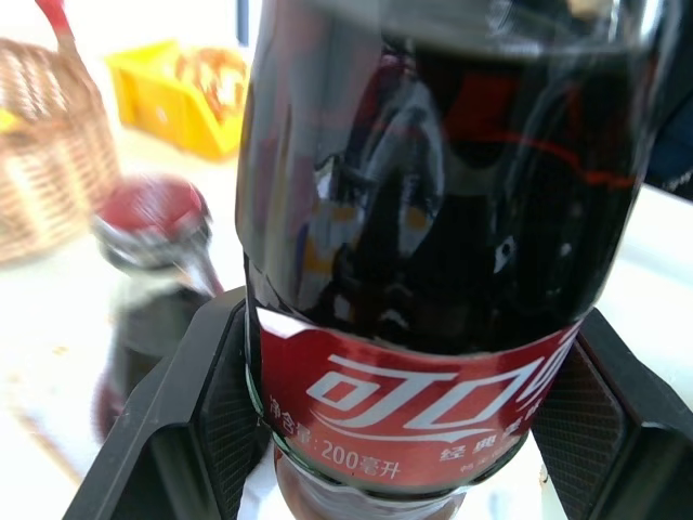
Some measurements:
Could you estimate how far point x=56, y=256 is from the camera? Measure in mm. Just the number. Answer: 345
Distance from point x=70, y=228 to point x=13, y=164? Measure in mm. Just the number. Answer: 67
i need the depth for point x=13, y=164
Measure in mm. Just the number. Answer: 291
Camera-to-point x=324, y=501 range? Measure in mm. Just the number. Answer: 77
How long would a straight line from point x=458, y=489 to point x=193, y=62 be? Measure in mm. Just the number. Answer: 525
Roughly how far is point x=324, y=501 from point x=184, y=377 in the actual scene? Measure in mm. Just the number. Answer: 36
